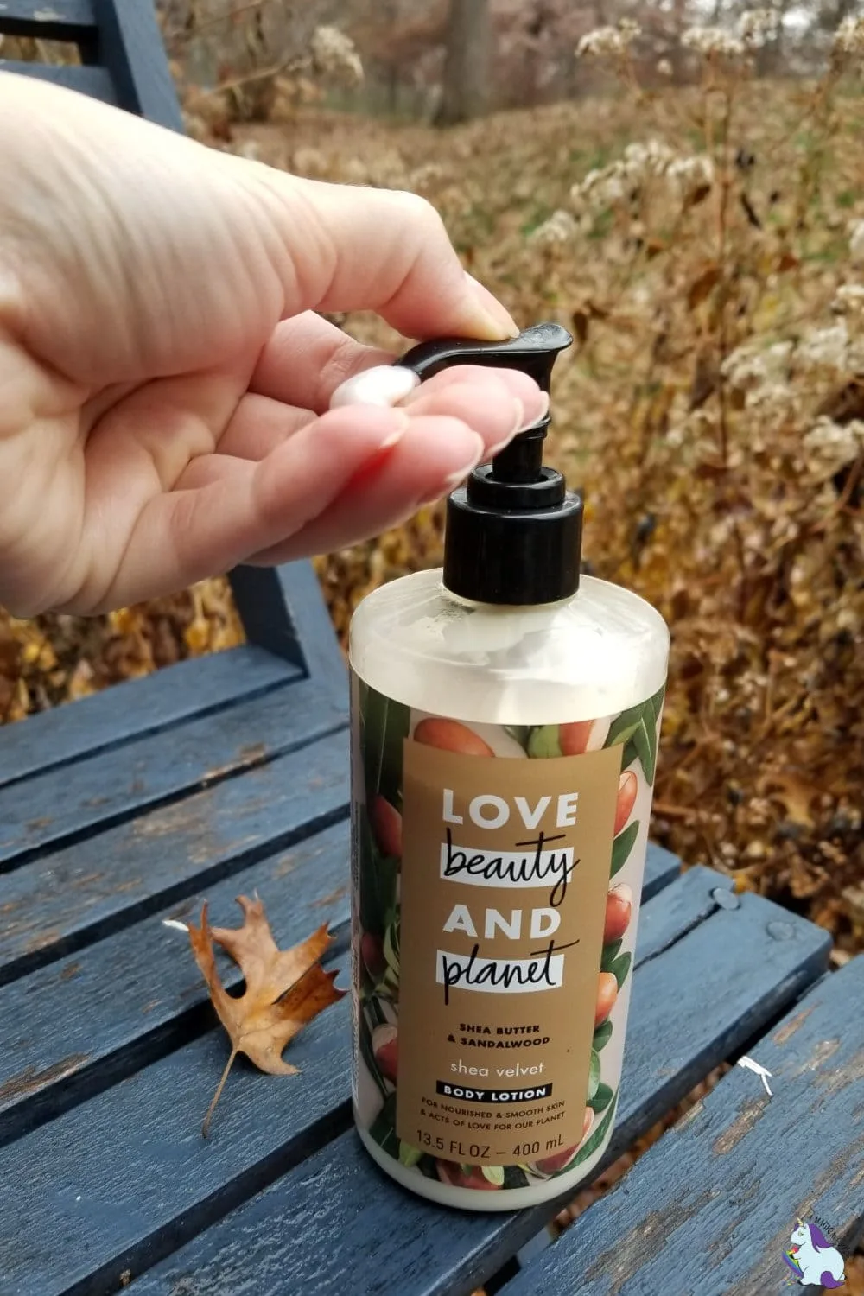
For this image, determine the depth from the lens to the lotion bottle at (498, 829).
Relative to the camera, the lotion bottle at (498, 829) sits at a depth of 38.8 cm.
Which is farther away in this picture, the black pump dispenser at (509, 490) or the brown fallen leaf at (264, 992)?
Of the two, the black pump dispenser at (509, 490) and the brown fallen leaf at (264, 992), the farther is the brown fallen leaf.
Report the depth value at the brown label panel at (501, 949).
In this image, the depth of the brown label panel at (501, 949) is roughly 39.9 cm.
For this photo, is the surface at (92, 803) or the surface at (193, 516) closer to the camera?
Of the surface at (92, 803) and the surface at (193, 516), the lower depth value goes to the surface at (193, 516).
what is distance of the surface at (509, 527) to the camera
The camera's distance to the surface at (509, 527) comes out to 38.1 cm.
